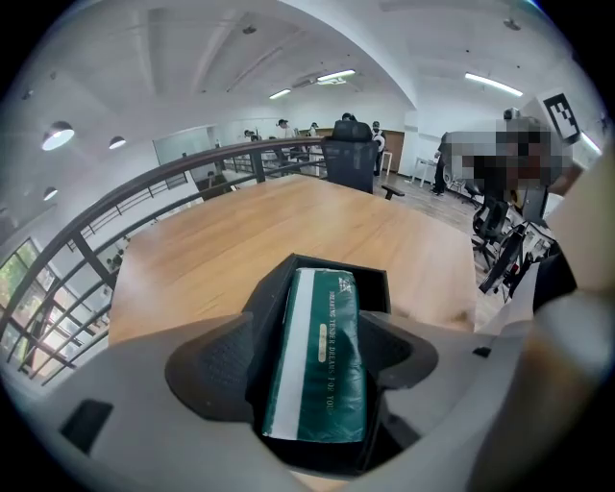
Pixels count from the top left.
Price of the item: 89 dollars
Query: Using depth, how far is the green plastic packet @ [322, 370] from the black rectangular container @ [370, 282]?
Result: Around 11.8 cm
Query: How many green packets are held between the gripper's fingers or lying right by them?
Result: There is one green packet.
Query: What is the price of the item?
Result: The item's price is 89 dollars.
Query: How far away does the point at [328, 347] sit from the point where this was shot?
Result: Around 10.5 cm
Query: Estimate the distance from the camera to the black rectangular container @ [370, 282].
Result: Around 17.2 cm
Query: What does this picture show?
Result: A wide-angle view from a gripper shows a green and white packet in a black box at a wooden table, with an open office space behind it.
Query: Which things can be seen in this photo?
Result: A wooden table, a green and white packet, a black box, an office chair, a railing, ceiling lights and some people are in view.
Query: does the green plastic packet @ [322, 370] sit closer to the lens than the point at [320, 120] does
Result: Yep
